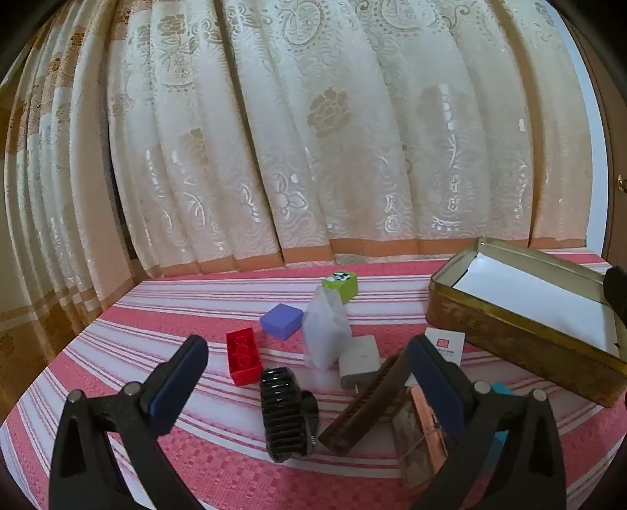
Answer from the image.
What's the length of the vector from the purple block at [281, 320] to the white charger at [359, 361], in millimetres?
110

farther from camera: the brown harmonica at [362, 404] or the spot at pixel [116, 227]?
spot at pixel [116, 227]

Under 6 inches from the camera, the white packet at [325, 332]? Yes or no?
no

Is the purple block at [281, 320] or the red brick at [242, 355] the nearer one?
red brick

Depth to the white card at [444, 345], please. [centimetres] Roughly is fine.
18

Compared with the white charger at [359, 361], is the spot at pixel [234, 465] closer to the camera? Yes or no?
yes

